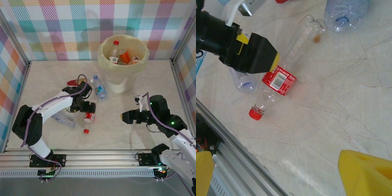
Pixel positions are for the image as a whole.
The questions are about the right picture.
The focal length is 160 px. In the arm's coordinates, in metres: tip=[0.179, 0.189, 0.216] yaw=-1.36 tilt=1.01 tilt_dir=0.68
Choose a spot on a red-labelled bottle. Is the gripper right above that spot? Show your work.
Red-labelled bottle: at (279, 80)
Going straight down, the gripper lands at: (352, 161)
Error right in the image ≈ -0.096 m
Error up in the image ≈ 0.153 m
Image right, in the arm's axes = (cos(yaw), sin(yaw)) = (cos(-1.36), sin(-1.36)) = (0.209, -0.978)
Image up, in the arm's axes = (-sin(yaw), cos(yaw)) = (0.978, 0.209)
Move = error right × image right + error up × image up = -0.096 × (0.209, -0.978) + 0.153 × (0.978, 0.209) = (0.130, 0.126) m
Goal = tip + move = (0.179, 0.189) + (0.130, 0.126) = (0.309, 0.315) m
Distance to move = √(0.130² + 0.126²) = 0.181 m
Lined up (within 0.02 m)? 0.181 ≥ 0.02, so no
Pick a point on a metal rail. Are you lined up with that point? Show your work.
Metal rail: at (226, 151)
Going straight down, the gripper lands at: (352, 161)
Error right in the image ≈ -0.318 m
Error up in the image ≈ 0.032 m
Image right, in the arm's axes = (cos(yaw), sin(yaw)) = (cos(-1.36), sin(-1.36)) = (0.209, -0.978)
Image up, in the arm's axes = (-sin(yaw), cos(yaw)) = (0.978, 0.209)
Move = error right × image right + error up × image up = -0.318 × (0.209, -0.978) + 0.032 × (0.978, 0.209) = (-0.035, 0.318) m
Goal = tip + move = (0.179, 0.189) + (-0.035, 0.318) = (0.144, 0.507) m
Distance to move = √((-0.035)² + 0.318²) = 0.320 m
Lined up (within 0.02 m)? 0.320 ≥ 0.02, so no
